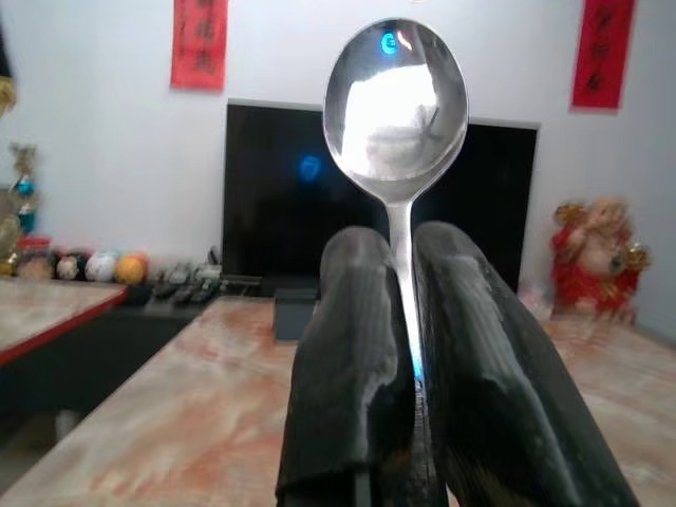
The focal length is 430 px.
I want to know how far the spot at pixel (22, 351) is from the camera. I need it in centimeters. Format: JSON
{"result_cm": 63.8}
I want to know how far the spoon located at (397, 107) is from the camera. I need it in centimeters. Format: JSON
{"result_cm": 11.3}
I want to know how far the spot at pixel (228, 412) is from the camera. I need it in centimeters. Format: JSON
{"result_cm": 46.1}
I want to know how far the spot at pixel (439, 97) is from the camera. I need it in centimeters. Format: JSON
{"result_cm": 11.2}
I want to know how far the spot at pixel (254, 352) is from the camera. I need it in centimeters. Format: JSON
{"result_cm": 63.2}
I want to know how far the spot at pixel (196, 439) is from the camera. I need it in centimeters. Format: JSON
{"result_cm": 40.9}
